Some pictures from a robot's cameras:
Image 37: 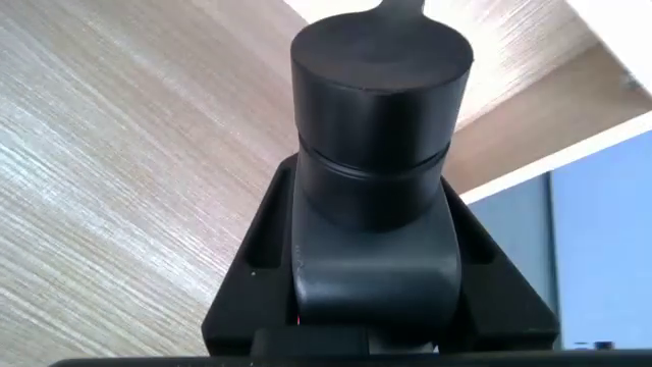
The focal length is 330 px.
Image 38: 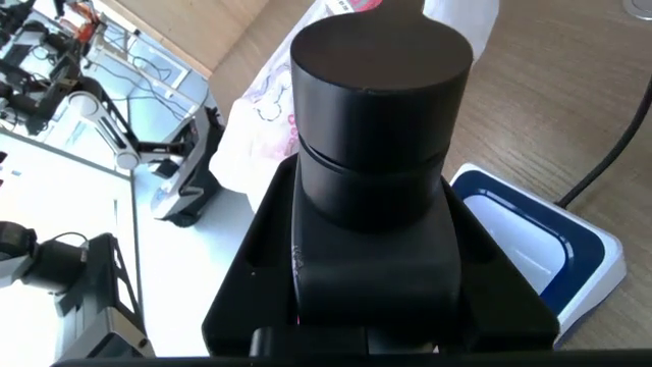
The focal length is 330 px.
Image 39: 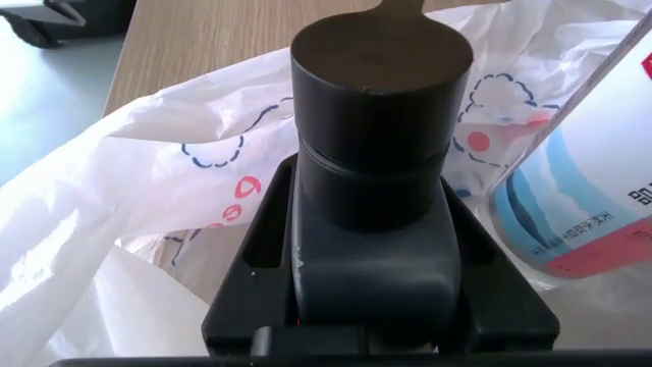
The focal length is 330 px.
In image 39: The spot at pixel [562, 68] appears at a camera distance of 7.4 inches.
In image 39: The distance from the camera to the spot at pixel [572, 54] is 7.2 inches.
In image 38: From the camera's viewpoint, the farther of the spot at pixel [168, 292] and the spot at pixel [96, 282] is the spot at pixel [168, 292].
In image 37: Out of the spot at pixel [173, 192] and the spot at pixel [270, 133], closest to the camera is the spot at pixel [173, 192].
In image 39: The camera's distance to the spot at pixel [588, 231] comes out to 4.4 inches.
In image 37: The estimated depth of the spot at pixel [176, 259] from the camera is 10.3 inches.
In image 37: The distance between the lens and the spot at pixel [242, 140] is 13.2 inches.
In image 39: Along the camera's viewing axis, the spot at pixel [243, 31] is 10.8 inches out.
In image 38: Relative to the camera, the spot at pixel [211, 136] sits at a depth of 69.4 inches.
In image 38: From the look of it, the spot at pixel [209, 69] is 28.8 inches from the camera.
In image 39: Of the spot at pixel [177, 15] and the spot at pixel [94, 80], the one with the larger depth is the spot at pixel [94, 80].
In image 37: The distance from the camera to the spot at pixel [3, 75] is 9.7 inches.
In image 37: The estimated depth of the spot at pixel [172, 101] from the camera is 12.3 inches.
